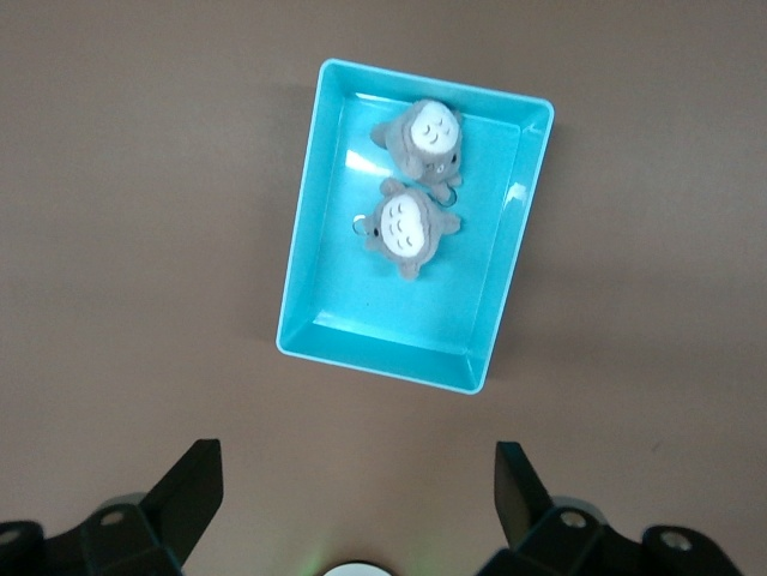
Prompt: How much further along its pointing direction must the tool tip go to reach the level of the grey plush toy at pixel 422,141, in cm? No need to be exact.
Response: About 35 cm, forward only.

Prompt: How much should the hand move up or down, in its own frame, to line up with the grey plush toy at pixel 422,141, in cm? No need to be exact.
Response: It's 20 cm up in the gripper's frame.

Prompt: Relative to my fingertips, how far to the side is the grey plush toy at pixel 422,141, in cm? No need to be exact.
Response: It's 5 cm right.

